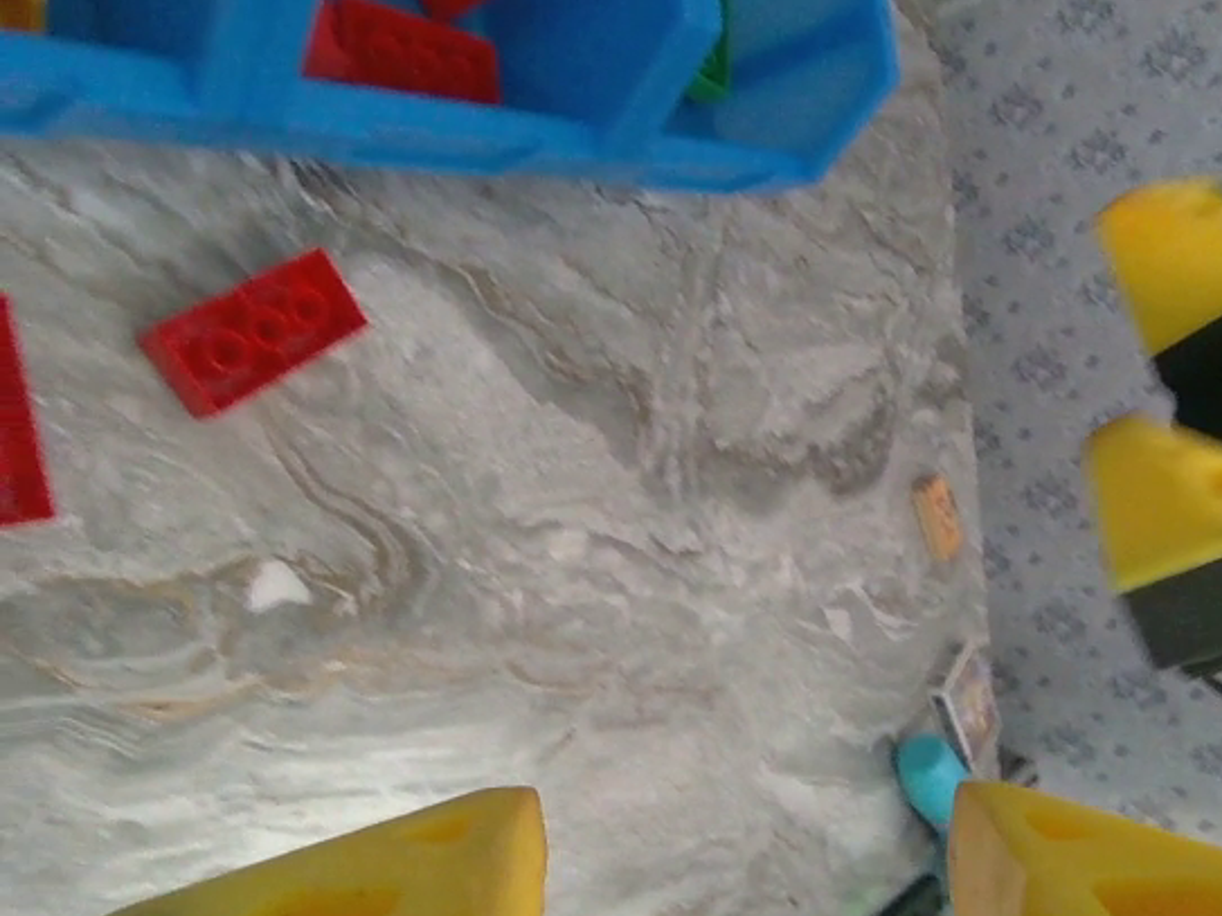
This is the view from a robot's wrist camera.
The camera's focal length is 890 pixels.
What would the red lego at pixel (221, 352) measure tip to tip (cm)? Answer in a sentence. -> The true length of the red lego at pixel (221, 352), not its pixel size, is 6.6 cm.
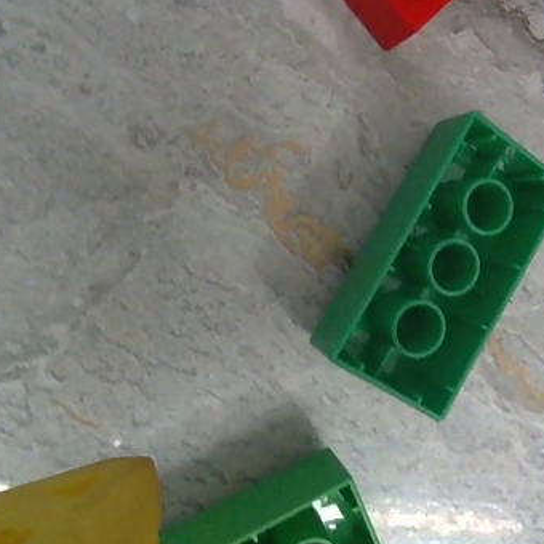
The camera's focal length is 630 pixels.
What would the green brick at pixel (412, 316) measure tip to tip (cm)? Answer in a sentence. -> The true length of the green brick at pixel (412, 316), not its pixel size, is 6.4 cm.
